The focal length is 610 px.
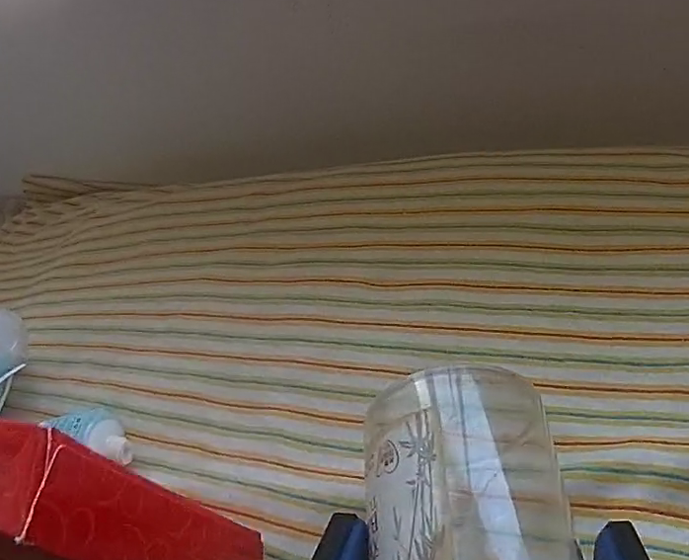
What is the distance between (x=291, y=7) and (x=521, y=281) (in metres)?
0.163

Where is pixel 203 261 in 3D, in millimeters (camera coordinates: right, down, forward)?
(-63, -9, 266)

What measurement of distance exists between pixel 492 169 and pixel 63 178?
1.068 feet

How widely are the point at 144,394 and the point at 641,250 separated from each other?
0.182 m

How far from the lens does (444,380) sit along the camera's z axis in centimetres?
12.0

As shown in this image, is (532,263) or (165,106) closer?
(532,263)

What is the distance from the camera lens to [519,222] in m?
0.206

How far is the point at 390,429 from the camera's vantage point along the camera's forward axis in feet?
0.385

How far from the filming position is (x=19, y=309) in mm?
325

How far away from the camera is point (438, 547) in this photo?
9.4 cm

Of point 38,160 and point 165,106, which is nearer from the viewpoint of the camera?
point 165,106

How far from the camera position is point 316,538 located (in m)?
0.149

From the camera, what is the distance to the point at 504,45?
9.00 inches

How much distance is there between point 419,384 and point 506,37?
0.166m

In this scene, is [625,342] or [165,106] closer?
[625,342]

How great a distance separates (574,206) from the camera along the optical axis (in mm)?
202

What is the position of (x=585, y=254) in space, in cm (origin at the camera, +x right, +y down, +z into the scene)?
(7.6, -0.9, 18.4)

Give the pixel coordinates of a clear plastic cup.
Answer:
[471,525]
